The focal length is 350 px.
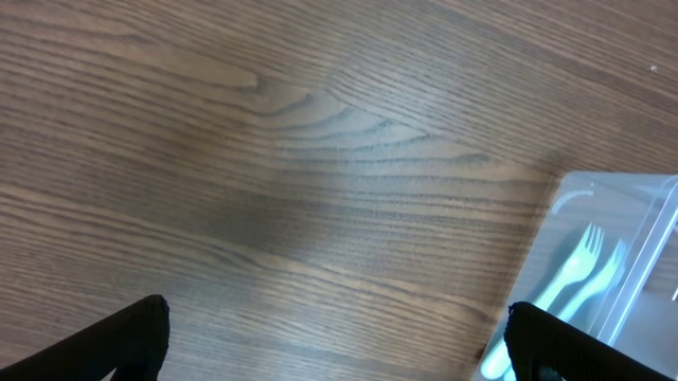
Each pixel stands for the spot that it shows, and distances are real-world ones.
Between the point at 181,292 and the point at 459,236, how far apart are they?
0.727ft

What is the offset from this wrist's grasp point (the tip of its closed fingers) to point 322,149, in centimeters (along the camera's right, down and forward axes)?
(-1.2, -6.5, 15.9)

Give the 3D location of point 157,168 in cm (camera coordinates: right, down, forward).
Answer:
(-12.9, -1.6, 24.1)

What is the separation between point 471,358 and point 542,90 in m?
0.234

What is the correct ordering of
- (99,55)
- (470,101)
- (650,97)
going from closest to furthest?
(99,55), (470,101), (650,97)

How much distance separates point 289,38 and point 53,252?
22.5 cm

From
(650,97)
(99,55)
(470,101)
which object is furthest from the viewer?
(650,97)

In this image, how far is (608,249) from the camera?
11.88 inches

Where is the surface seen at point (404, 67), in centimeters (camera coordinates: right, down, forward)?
(4.7, -9.2, 25.2)

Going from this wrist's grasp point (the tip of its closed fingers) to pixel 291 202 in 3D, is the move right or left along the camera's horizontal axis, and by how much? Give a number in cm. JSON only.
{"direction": "left", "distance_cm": 3.6}

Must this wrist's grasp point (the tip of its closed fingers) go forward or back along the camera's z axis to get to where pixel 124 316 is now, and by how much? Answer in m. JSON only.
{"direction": "back", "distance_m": 0.017}

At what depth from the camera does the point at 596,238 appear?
0.298 metres

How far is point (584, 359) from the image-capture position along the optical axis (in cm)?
6.6

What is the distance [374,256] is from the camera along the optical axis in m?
0.274

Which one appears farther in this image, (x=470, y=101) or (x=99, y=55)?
(x=470, y=101)

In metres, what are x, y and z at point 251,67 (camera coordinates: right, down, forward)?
(-0.062, -0.087, 0.238)

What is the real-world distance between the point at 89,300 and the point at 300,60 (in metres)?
0.233

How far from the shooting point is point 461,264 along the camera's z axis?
0.286 meters

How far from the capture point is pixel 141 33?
22.6 centimetres

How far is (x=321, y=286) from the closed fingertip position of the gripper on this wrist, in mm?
182

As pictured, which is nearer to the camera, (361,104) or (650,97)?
(361,104)

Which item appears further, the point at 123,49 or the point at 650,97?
the point at 650,97

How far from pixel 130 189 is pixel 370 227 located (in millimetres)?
176

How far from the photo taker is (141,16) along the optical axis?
0.224 metres

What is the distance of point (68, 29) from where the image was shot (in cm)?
22.0

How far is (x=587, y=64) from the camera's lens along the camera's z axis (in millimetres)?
271

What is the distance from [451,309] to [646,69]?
25.4 centimetres
